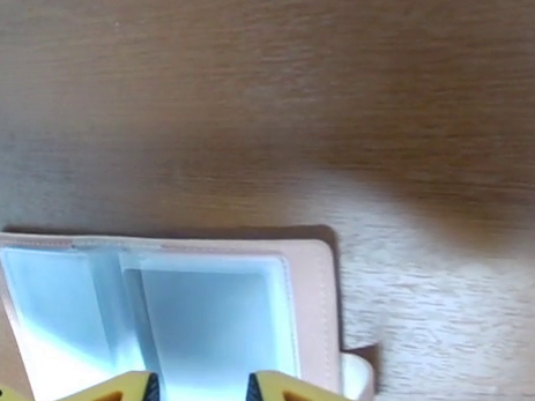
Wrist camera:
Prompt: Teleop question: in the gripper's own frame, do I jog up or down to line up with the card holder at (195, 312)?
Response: down

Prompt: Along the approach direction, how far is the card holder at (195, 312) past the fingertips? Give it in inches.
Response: 2.2

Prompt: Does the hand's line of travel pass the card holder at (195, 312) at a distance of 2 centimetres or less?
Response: no

